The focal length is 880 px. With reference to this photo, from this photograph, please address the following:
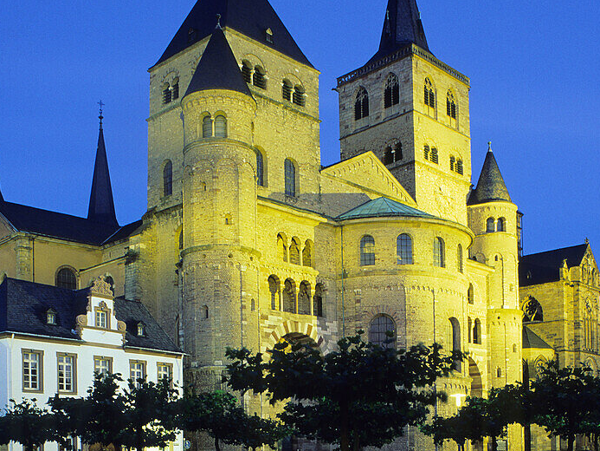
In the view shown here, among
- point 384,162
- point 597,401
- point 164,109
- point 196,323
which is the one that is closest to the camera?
point 597,401

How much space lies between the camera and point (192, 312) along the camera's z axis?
4888cm

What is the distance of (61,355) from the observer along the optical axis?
42.4 metres

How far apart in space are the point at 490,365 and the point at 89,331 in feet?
118

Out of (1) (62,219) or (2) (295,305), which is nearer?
(2) (295,305)

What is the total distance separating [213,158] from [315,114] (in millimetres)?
13964

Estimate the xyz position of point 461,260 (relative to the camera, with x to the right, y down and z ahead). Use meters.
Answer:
(10.93, 2.37, 59.59)

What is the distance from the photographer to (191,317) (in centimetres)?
4894

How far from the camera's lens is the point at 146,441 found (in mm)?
24300

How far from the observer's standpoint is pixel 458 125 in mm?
77038

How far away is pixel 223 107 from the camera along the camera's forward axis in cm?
5091

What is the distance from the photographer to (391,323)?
183 feet

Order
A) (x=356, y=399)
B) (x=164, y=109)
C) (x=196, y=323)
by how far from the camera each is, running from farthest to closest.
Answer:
(x=164, y=109), (x=196, y=323), (x=356, y=399)

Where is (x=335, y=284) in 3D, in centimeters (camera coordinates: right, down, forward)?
(230, 378, 5711)

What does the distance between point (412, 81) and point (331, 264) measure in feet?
72.5

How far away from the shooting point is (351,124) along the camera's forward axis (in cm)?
7802

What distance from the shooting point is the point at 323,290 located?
5655 cm

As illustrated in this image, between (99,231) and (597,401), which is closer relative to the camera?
(597,401)

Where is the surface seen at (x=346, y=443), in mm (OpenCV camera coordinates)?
(962, 4477, 18121)

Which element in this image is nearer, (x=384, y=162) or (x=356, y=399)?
(x=356, y=399)

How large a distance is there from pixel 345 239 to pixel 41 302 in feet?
69.5

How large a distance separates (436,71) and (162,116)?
88.4ft

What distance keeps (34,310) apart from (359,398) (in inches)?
1105
